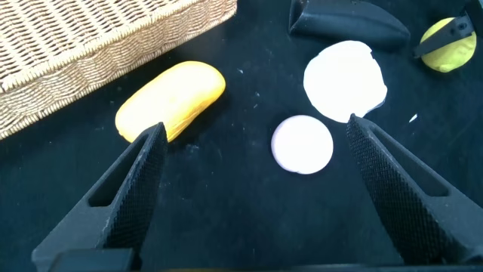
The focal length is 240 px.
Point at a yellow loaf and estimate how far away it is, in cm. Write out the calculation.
Pixel: (176, 95)
Edge pixels: (128, 140), (208, 65)
Size in pixels = sqrt((208 - 128)^2 + (140 - 65)^2) = 110 px
Real size ≈ 11.2 cm
Depth = focal length * real size / size in pixels = 240 * 11.2 / 110 = 24.4 cm
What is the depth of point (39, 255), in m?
0.06
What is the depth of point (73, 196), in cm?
23.6
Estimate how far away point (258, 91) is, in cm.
31.1
